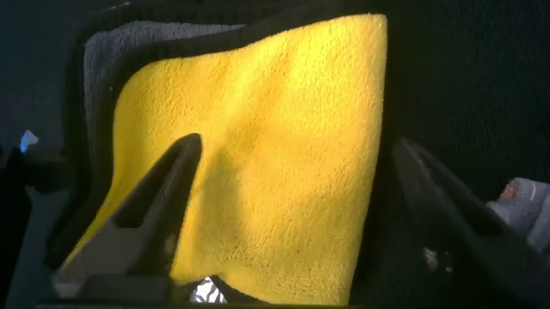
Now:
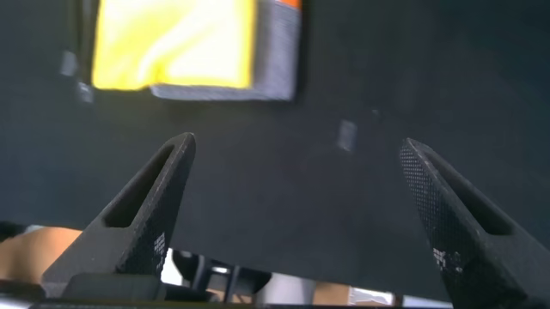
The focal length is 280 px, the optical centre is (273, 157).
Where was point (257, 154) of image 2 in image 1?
out of view
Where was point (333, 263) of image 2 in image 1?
out of view
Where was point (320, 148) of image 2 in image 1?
out of view
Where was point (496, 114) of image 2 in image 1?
out of view
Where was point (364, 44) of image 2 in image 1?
out of view
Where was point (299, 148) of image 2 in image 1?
out of view
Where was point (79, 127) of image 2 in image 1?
out of view
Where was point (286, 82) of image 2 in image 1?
out of view
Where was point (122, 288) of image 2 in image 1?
on the gripper
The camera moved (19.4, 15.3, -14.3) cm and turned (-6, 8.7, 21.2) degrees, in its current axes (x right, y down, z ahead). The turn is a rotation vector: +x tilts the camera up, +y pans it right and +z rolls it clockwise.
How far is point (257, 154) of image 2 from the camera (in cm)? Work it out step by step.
Same point in image 1: out of view, so can't triangulate
Depth: about 29.8 cm
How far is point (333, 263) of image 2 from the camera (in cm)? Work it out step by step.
Same point in image 1: out of view, so can't triangulate
Depth: about 30.6 cm
